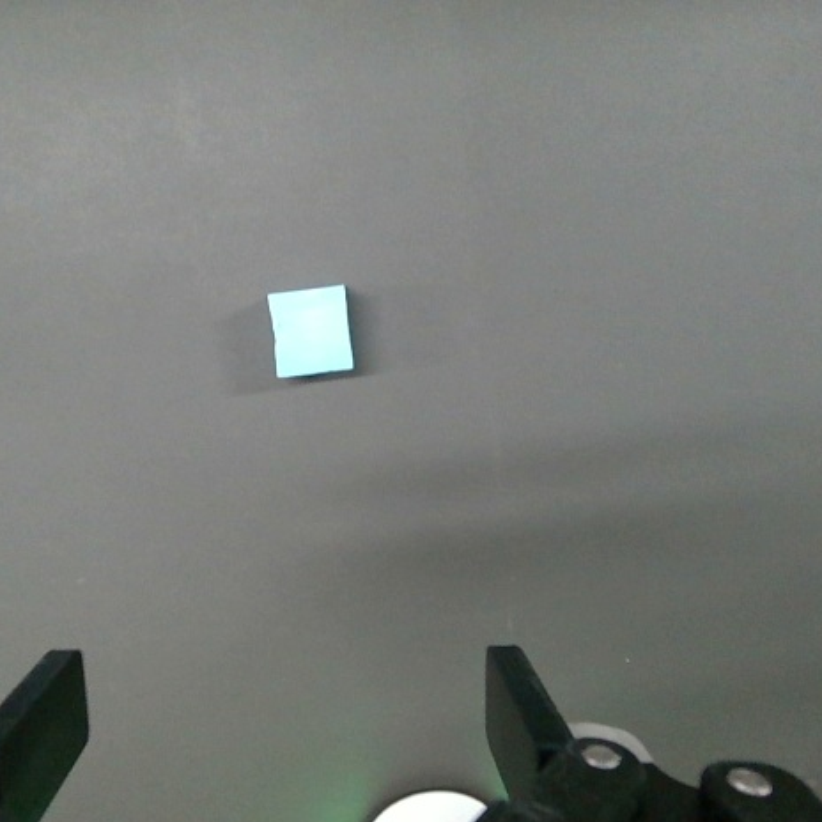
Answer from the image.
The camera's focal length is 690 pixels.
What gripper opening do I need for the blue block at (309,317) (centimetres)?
5.4 centimetres
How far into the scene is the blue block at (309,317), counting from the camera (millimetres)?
509 millimetres
